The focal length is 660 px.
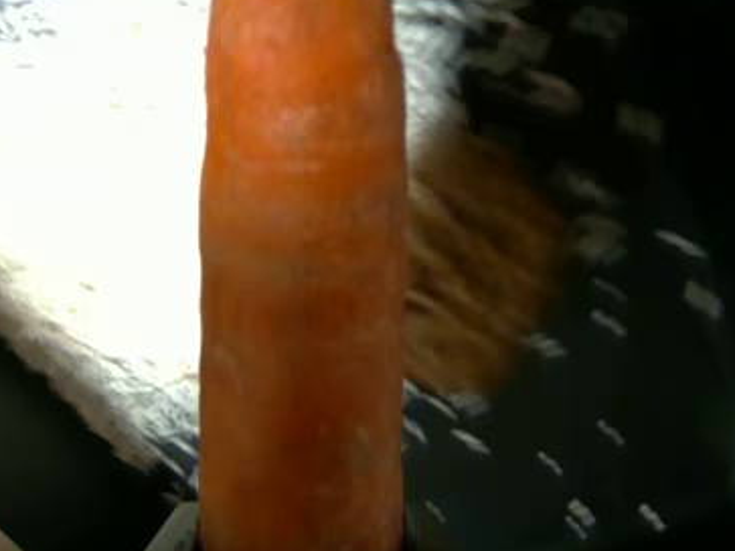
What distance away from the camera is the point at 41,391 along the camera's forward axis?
16.7 cm

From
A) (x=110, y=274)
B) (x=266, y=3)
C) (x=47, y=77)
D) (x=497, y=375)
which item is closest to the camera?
(x=266, y=3)

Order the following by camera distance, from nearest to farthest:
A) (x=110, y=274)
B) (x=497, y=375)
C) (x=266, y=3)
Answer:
(x=266, y=3) < (x=110, y=274) < (x=497, y=375)

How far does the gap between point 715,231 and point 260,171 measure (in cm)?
12.5

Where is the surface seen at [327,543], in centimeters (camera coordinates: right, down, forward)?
(-0.5, 3.0, 7.2)

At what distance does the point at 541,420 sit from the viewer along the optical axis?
180 mm

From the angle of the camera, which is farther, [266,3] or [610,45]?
[610,45]

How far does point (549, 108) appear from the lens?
143 millimetres

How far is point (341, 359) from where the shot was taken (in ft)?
0.24

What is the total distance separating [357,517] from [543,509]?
13.9 cm

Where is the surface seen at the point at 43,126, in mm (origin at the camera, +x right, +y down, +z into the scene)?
(-69, -32, 136)

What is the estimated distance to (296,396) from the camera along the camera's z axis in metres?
0.07

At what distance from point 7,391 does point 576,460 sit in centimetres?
15.7

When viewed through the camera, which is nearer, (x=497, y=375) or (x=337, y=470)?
(x=337, y=470)

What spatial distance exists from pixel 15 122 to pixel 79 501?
0.11 metres

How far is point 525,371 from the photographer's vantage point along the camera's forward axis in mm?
173

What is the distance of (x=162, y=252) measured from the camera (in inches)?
5.94

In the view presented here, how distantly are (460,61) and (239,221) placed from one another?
8.2 cm

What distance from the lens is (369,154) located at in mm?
73

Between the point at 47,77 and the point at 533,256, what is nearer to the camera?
the point at 47,77

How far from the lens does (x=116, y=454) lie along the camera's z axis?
176mm

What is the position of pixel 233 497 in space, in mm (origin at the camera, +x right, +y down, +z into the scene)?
(-15, 25, 73)

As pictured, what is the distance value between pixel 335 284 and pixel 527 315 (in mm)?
103
